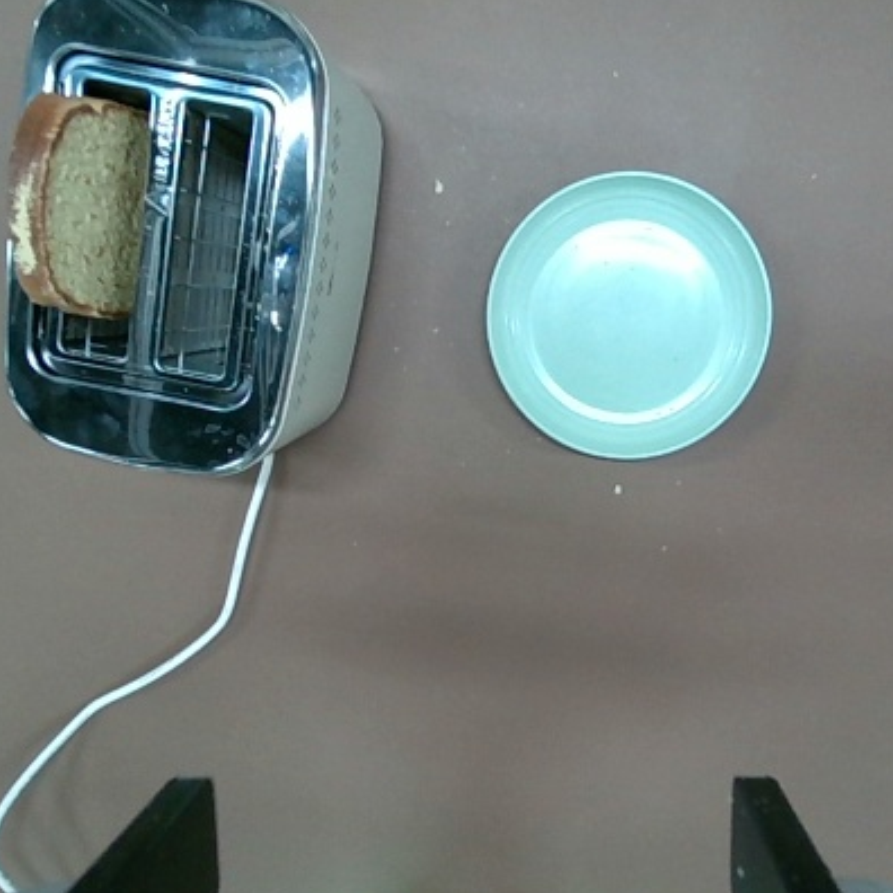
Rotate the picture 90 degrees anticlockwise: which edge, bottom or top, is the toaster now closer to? Bottom.
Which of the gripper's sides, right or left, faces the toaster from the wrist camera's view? Left.
